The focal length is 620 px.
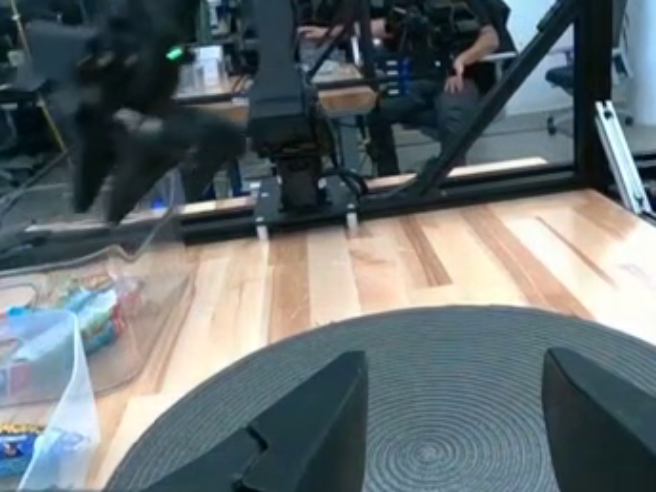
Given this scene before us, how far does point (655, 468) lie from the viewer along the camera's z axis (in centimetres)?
6.3

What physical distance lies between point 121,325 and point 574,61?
600mm

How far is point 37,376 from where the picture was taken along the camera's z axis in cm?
43.4

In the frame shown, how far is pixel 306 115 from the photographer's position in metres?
0.691

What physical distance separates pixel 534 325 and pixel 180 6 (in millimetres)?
351

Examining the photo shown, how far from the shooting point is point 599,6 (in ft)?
2.307

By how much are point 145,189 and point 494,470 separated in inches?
12.78

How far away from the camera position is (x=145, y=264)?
0.494 metres

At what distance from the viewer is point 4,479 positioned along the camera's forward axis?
36.6 cm

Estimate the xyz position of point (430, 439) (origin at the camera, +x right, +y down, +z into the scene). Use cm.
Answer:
(6.0, 11.4, 35.3)

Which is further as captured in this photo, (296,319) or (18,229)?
(18,229)

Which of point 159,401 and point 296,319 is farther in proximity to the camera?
point 296,319

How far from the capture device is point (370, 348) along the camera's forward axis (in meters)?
0.462

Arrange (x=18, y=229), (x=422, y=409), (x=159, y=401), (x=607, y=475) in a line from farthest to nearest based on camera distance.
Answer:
(x=18, y=229), (x=159, y=401), (x=422, y=409), (x=607, y=475)

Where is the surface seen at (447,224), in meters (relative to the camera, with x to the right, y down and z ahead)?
(0.139, -0.025, 0.705)

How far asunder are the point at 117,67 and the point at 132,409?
234 millimetres

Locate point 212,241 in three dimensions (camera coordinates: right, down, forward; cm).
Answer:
(-13.3, -0.5, 75.1)

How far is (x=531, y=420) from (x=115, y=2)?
38.4 centimetres

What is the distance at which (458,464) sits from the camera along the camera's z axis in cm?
32.9

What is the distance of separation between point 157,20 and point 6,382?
0.267 meters

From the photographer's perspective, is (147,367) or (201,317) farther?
(201,317)

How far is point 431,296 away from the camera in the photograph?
1.745ft

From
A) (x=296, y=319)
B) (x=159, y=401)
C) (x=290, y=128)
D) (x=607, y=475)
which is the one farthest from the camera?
(x=290, y=128)
